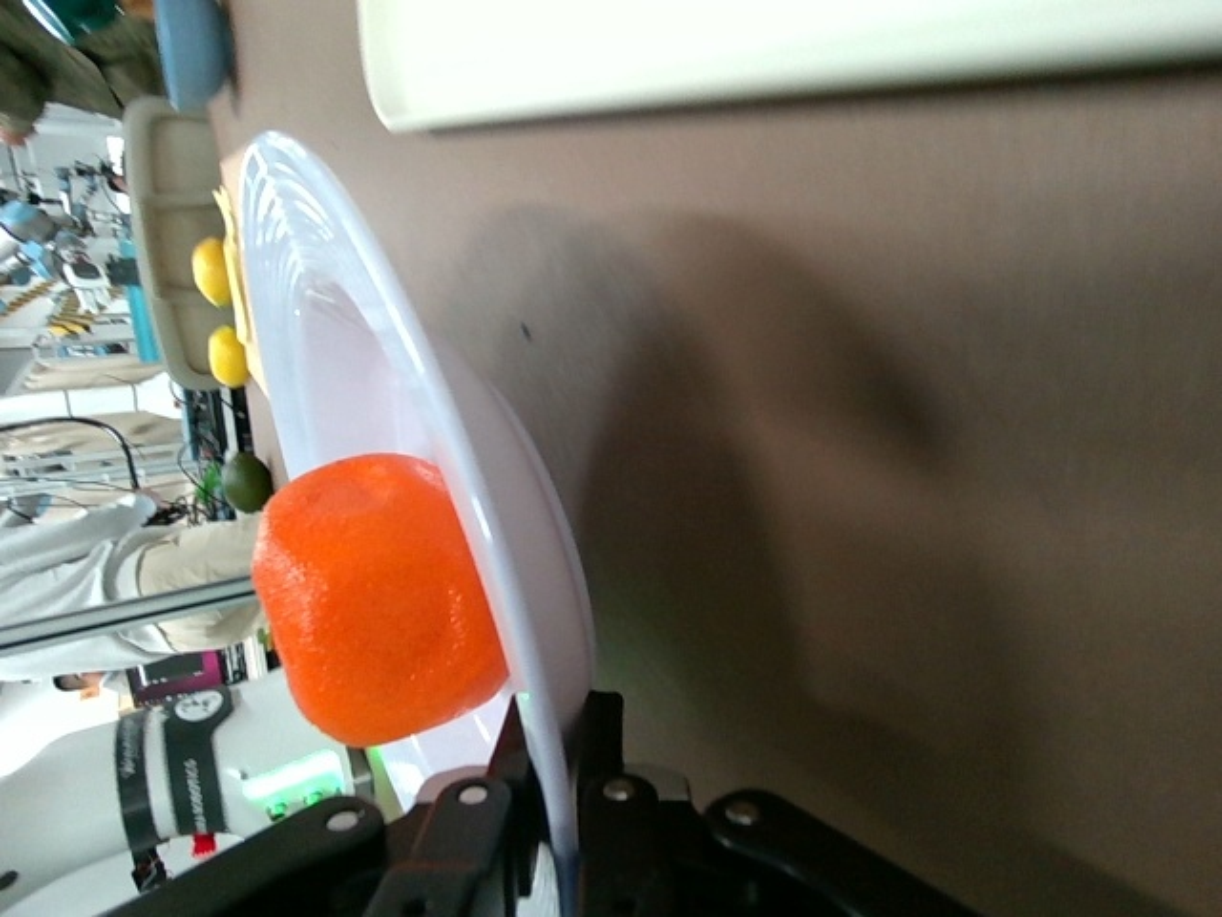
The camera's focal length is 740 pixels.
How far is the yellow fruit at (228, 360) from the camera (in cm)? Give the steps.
True size ~ 8.0 cm
Opposite edges: (228, 325), (228, 384)
Size in pixels = 384 - 325 = 59 px
Distance = focal length * true size / size in pixels = 740 * 8.0 / 59 = 100.3 cm
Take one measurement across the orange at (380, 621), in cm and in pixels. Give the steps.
True size ~ 6.6 cm
Opposite edges: (327, 465), (417, 731)
Size in pixels = sqrt((417 - 327)**2 + (731 - 465)**2) = 281 px
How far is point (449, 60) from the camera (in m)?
0.246
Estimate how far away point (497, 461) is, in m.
0.134
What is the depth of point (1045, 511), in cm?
10.1
